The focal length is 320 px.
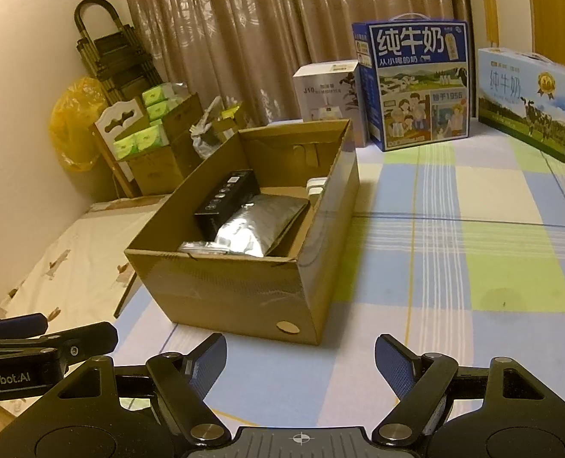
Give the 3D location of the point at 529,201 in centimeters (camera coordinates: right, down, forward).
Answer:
(41.8, -6.0, 42.5)

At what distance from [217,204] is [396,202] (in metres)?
0.283

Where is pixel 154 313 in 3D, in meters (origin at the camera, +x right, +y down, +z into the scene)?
(-0.187, 0.118, 0.427)

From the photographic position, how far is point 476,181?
0.500m

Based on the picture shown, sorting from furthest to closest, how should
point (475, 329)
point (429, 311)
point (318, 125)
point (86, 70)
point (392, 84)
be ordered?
point (86, 70), point (392, 84), point (318, 125), point (429, 311), point (475, 329)

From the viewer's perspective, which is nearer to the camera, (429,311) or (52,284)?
(429,311)

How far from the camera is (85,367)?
71mm

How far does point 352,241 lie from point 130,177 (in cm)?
132.9

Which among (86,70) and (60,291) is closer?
(60,291)

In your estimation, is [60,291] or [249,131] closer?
[249,131]

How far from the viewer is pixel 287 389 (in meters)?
0.297

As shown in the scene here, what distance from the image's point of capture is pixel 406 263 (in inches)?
15.59

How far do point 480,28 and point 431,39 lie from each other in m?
0.883

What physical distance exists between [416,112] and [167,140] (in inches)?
38.31

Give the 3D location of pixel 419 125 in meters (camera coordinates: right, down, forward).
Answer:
(0.286, -0.227, 0.612)

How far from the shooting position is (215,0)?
4.682ft

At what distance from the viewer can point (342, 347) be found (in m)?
0.321

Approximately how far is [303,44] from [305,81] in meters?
1.058

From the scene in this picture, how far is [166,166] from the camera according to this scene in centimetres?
129.5

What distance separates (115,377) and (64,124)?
5.505ft

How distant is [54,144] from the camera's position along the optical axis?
4.334ft

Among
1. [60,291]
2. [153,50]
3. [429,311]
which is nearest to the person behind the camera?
[429,311]

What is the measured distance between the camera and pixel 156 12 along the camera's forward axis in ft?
5.101
